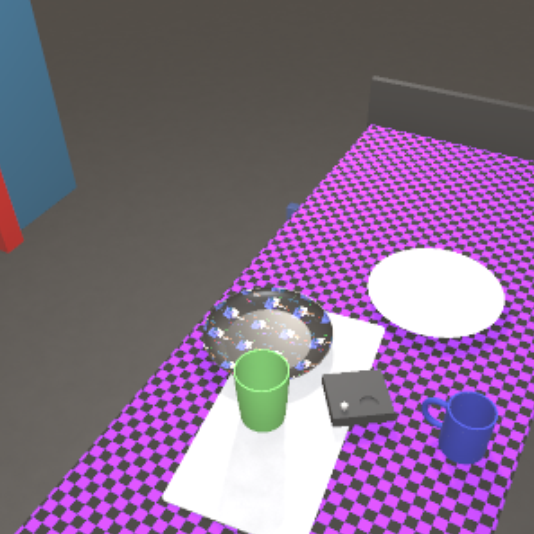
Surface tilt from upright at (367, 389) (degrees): 88
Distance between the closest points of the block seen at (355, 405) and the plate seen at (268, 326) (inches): 0.7
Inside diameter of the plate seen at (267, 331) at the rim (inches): 8.8
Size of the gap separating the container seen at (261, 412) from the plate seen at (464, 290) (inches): 9.9
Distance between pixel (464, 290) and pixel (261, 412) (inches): 19.5
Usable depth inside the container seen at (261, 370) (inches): 3.9
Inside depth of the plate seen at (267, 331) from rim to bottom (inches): 0.9
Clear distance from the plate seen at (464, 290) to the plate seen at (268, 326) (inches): 3.5
